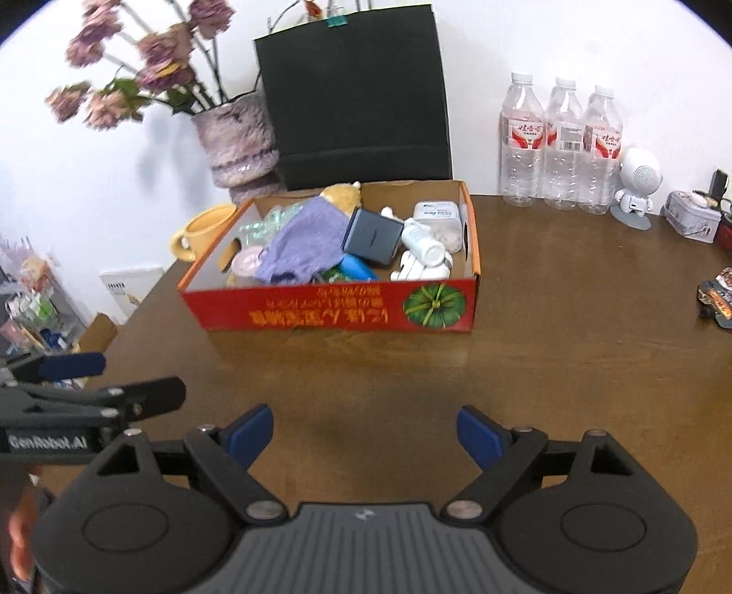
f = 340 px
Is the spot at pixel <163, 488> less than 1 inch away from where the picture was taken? Nope.
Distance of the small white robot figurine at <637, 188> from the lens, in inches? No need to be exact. 15
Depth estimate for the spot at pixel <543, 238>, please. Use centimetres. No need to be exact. 43
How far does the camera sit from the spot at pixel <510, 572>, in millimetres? 39
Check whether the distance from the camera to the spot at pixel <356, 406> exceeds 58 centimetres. Nope.
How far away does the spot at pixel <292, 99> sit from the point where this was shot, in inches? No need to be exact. 15
